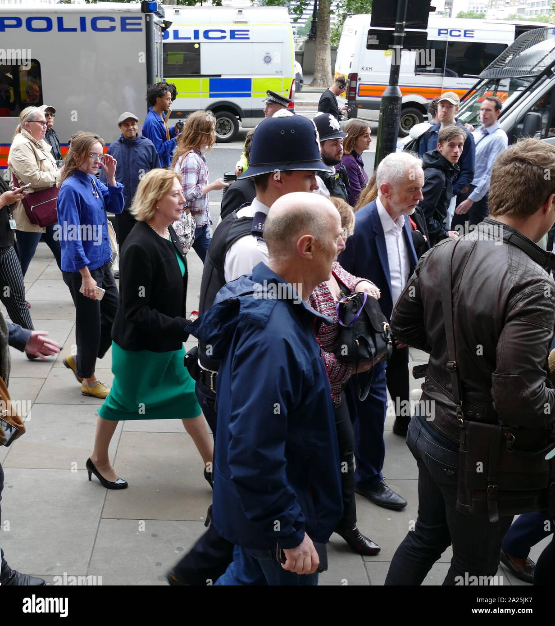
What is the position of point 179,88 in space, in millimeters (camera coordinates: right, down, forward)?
(-2503, -5764, 17844)

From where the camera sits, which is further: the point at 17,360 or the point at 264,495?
the point at 17,360

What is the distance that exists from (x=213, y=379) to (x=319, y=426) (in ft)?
2.35

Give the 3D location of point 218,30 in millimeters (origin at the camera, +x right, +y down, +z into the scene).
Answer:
(-1463, -6972, 17172)

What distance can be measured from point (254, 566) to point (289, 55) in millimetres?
16529

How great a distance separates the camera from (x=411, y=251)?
3.97 metres

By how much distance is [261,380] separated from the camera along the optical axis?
2.02 meters

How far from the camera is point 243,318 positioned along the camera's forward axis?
210 centimetres

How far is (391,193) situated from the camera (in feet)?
12.4

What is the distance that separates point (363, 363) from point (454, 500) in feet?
2.24

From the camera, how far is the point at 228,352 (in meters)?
2.21

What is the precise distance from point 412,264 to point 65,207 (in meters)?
2.41

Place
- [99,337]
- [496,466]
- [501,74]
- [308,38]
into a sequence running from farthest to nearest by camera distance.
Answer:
[308,38] → [501,74] → [99,337] → [496,466]

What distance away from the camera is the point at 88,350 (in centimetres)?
501

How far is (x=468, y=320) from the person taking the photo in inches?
93.2

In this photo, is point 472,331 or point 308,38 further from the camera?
point 308,38

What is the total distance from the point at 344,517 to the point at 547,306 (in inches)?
66.9

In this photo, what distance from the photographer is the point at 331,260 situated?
2.29 meters

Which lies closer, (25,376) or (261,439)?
(261,439)

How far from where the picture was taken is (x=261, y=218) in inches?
109

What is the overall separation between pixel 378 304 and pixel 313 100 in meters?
27.6

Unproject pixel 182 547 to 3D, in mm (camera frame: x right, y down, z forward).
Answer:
(-488, 1201, 3561)
